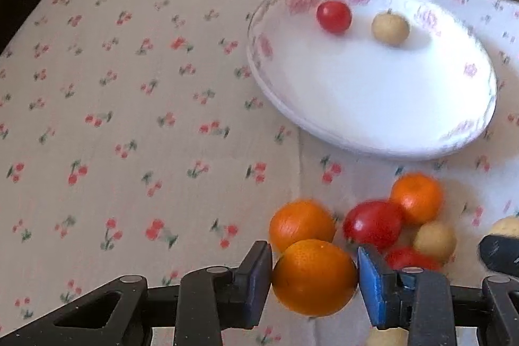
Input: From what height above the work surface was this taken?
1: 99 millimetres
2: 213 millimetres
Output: 2
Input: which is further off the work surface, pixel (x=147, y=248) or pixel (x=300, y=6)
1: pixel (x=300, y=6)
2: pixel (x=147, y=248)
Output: 1
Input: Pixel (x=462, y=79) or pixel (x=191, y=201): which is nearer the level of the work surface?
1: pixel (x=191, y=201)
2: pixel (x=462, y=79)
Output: 1
